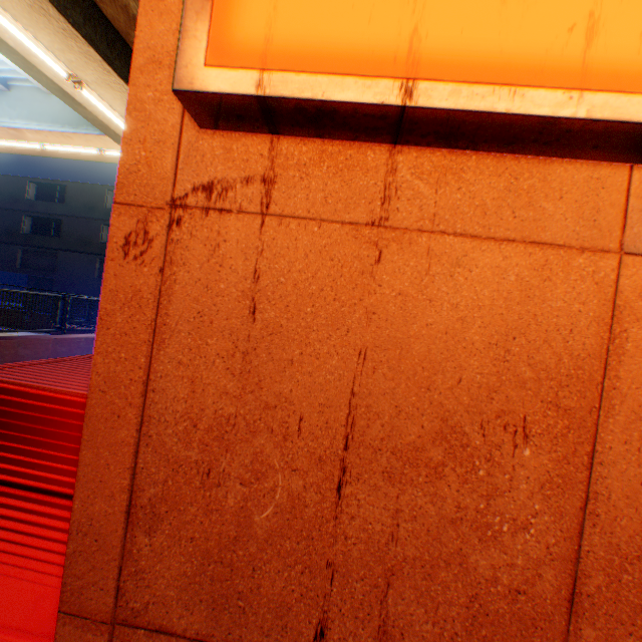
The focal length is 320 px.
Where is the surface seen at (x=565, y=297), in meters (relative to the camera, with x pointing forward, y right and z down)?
(1.02, 0.77, -0.07)

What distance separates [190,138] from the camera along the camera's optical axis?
114 centimetres

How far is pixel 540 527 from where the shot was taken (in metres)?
1.02

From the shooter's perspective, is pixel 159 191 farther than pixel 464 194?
Yes

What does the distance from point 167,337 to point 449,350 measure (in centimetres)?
97

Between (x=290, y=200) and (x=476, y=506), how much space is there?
1.18m

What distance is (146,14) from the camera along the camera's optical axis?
116cm

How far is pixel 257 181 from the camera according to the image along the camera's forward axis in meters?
1.11

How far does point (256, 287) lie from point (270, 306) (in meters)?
0.08

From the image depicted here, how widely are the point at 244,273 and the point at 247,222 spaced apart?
18 centimetres

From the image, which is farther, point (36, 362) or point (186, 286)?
point (36, 362)

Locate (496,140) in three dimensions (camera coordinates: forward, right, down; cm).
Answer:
(96, 53, -54)

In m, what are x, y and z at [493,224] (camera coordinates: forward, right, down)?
(1.04, 0.56, -0.31)

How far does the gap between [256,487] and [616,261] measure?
4.52 feet

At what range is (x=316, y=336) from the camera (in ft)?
3.57

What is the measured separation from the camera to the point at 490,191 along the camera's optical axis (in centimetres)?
104

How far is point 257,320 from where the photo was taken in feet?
3.63

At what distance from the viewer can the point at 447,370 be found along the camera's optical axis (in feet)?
3.43

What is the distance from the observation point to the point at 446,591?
1039mm

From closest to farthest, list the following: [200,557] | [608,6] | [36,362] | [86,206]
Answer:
[608,6] < [200,557] < [36,362] < [86,206]

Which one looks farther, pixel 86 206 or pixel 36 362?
pixel 86 206

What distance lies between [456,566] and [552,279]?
97 cm

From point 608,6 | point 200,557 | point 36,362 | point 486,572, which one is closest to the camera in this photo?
point 608,6
